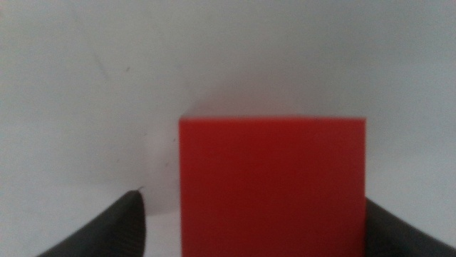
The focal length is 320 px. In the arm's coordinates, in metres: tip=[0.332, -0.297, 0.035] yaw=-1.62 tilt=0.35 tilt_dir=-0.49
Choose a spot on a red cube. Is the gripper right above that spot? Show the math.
Red cube: pixel (273, 200)
Going straight down, the gripper lands at: (241, 207)
Gap right in the image: about 0.007 m
Gap up in the image: about 0.008 m
Image right, in the arm's axes = (cos(yaw), sin(yaw)) = (cos(-1.62), sin(-1.62)) = (-0.049, -0.999)
Image up, in the arm's axes = (-sin(yaw), cos(yaw)) = (0.999, -0.049)
Move = gap right * image right + gap up * image up = 0.007 * (-0.049, -0.999) + 0.008 * (0.999, -0.049) = (0.008, -0.007) m
Goal = tip + move = (0.332, -0.297) + (0.008, -0.007) = (0.340, -0.304) m
Length of the move = sqrt(0.008^2 + (-0.007)^2) = 0.011 m
Lined up (within 0.02 m)? 0.011 < 0.02, so yes
